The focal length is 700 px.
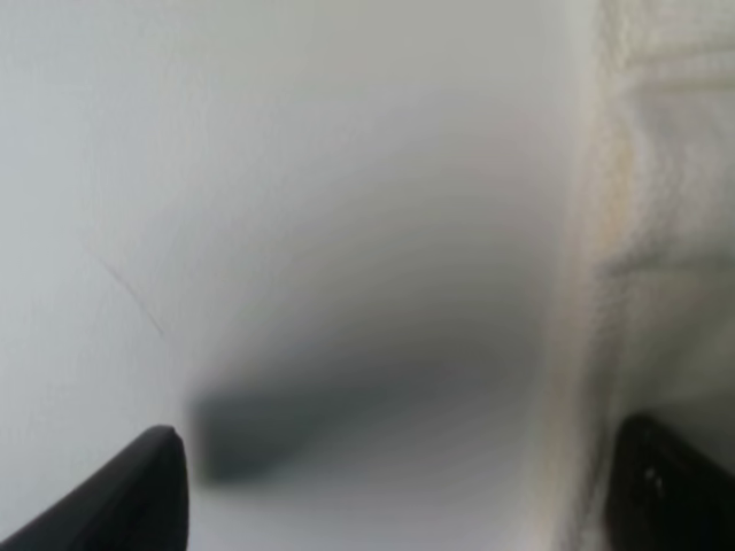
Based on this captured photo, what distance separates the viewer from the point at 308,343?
0.358ft

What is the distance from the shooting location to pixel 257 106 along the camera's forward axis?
9.7 cm

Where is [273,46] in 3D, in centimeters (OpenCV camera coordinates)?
(-1.2, -3.0, 9.4)

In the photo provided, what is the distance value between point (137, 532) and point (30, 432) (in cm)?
4.2

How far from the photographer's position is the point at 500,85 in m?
0.094

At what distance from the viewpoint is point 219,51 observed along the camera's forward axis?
3.74 inches

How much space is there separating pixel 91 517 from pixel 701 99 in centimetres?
9.3

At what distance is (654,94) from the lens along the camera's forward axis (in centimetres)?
9.6

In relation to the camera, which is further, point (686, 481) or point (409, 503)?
point (409, 503)

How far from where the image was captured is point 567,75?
3.72 inches

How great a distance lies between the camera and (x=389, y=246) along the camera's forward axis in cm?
10.3

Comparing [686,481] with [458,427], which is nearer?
[686,481]

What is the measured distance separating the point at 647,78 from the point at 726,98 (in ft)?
0.037

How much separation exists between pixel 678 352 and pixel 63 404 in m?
0.099

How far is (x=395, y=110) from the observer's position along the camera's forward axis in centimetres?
9.6

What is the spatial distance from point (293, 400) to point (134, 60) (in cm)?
5.6

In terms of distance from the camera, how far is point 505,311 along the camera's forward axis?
0.106 meters

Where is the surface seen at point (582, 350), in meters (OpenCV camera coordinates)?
(0.033, 0.012, 0.108)

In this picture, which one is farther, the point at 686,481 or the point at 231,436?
the point at 231,436

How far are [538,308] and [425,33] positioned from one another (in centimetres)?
4.4

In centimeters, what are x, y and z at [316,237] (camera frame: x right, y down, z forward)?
(-0.7, -0.5, 10.3)
